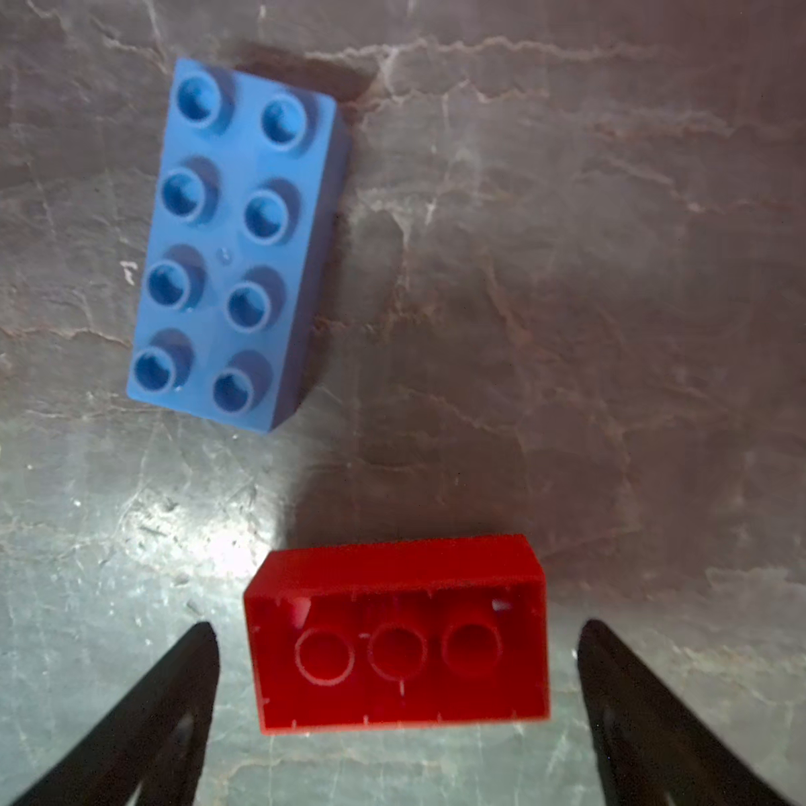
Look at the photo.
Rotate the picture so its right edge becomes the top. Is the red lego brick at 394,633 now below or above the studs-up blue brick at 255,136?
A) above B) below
A)
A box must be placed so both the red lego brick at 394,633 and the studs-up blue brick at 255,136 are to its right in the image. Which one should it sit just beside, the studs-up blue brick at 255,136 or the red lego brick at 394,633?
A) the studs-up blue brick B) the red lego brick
A)
